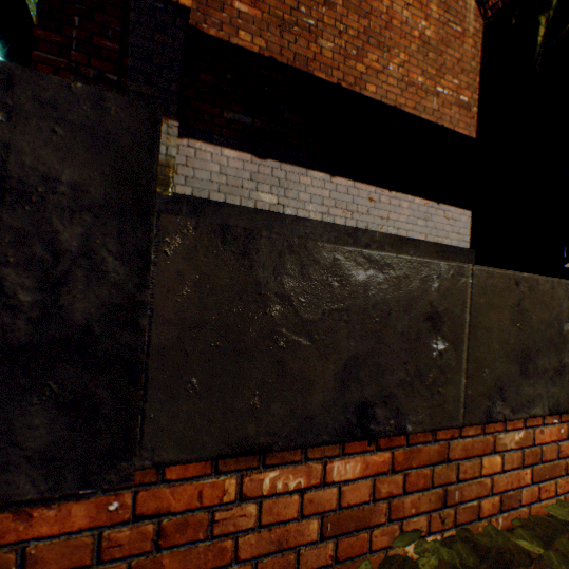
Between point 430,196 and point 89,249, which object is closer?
point 89,249

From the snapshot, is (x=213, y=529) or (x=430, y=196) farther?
(x=430, y=196)

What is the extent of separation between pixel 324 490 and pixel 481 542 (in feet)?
2.78

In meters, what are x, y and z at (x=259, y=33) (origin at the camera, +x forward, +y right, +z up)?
(3.55, -0.25, 2.55)

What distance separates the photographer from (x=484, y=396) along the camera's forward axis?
145 centimetres

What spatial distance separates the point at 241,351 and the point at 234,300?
6.1 inches

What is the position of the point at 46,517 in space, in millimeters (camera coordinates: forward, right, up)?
(865, -614, -605)

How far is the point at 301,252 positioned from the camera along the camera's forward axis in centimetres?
110

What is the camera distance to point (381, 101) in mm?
4168

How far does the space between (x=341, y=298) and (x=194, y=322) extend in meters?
0.50

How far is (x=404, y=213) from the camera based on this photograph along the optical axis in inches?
169

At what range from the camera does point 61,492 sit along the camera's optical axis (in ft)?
2.63

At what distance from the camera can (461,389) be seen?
139cm

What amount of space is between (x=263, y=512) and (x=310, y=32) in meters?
4.44

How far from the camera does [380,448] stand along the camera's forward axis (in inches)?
51.1

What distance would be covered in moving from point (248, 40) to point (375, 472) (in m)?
3.94

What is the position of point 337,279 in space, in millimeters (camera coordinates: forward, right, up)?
(1155, 182, 16)

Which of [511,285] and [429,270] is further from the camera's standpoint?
[511,285]

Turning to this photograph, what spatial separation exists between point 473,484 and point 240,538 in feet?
3.64

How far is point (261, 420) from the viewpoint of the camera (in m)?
1.03

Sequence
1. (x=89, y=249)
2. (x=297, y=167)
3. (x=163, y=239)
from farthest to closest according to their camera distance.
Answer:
(x=297, y=167)
(x=163, y=239)
(x=89, y=249)

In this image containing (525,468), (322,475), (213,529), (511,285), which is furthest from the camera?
(525,468)

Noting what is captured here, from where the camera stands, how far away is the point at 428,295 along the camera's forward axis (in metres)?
1.32
